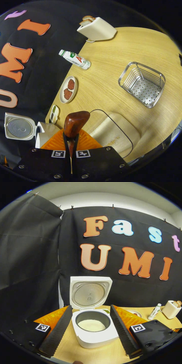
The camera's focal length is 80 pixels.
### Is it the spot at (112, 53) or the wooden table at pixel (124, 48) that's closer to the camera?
The wooden table at pixel (124, 48).

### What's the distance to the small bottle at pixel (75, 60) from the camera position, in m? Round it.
About 0.38 m.

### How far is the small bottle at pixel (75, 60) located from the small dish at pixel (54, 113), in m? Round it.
About 0.50 m.

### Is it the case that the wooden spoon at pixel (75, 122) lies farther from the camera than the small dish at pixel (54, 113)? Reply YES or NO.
NO.

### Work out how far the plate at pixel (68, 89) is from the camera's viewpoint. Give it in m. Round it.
About 0.55 m.

